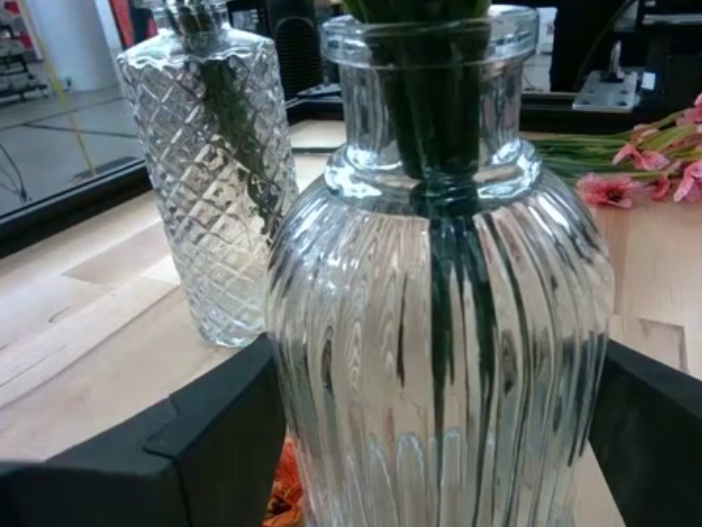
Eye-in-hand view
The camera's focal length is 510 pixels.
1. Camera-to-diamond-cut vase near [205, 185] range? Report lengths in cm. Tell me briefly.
Maybe 19 cm.
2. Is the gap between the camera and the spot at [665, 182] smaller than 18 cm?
no
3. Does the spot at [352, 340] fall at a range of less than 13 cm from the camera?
yes
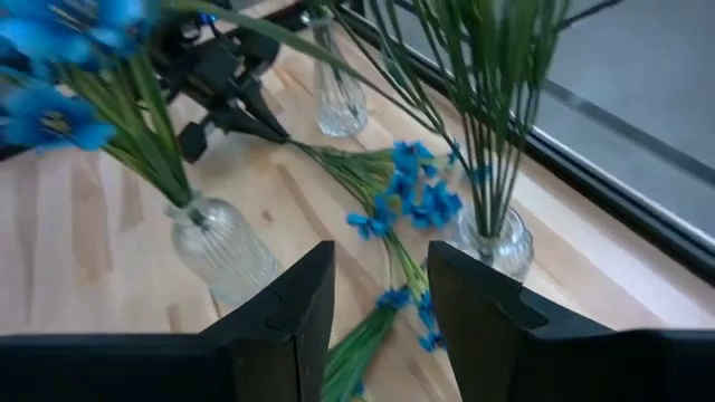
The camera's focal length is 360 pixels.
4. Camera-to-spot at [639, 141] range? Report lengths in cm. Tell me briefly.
Maybe 149 cm.
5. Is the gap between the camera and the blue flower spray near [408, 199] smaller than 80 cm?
yes
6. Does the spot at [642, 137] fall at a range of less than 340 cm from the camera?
yes
